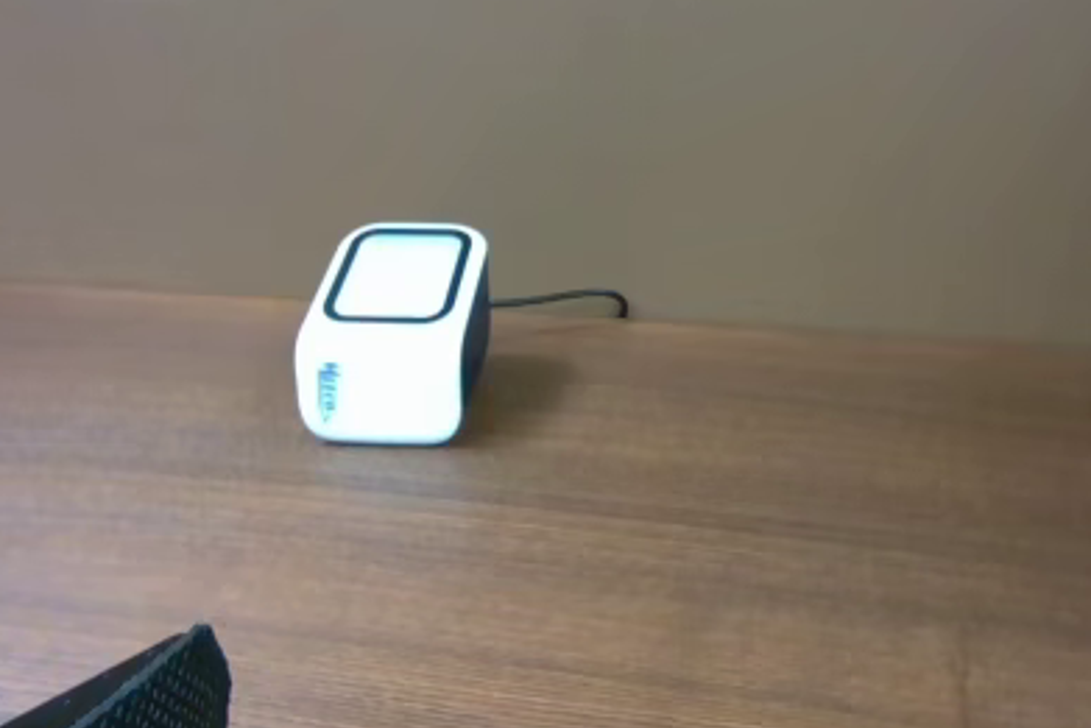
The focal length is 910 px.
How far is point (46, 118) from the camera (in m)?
0.653
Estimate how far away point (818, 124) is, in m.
0.581
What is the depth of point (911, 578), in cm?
40.1
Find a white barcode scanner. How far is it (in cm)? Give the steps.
Location: (389, 347)
Edges: (299, 334), (486, 334)
Size in pixels = 486 - 299 = 187 px
Real size ≈ 9.9 cm
Distance = focal length × real size / size in pixels = 910 × 9.9 / 187 = 48.2 cm
